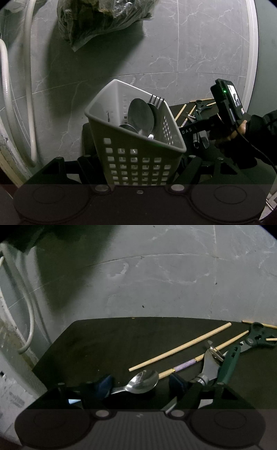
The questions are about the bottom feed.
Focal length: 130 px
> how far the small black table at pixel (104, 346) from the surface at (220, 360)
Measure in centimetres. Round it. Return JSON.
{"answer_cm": 19}
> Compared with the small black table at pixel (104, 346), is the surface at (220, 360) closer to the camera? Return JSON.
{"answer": true}
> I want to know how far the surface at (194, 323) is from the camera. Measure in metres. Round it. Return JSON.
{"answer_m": 0.24}
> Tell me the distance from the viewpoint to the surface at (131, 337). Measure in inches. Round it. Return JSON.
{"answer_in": 9}
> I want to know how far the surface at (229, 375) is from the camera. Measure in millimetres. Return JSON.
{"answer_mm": 130}
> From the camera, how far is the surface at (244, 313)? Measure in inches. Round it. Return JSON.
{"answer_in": 9}
